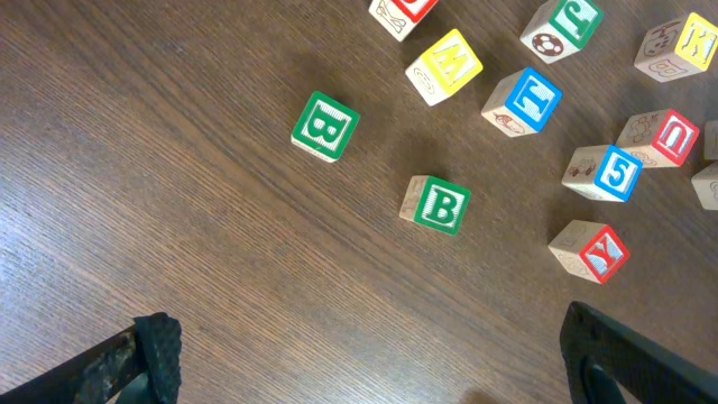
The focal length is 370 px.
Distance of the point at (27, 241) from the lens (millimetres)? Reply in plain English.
In this image, the depth of the point at (27, 241) is roughly 209 mm.
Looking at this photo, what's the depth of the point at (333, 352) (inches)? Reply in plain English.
The point at (333, 352) sits 9.7 in from the camera.
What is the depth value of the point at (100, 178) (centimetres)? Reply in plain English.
The distance from the camera to the point at (100, 178) is 21.4 cm.
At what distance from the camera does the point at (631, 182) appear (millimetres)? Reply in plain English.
Along the camera's viewing axis, the point at (631, 182) is 243 mm out.
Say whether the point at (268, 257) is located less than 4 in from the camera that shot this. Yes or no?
no
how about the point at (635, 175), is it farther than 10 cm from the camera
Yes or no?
yes
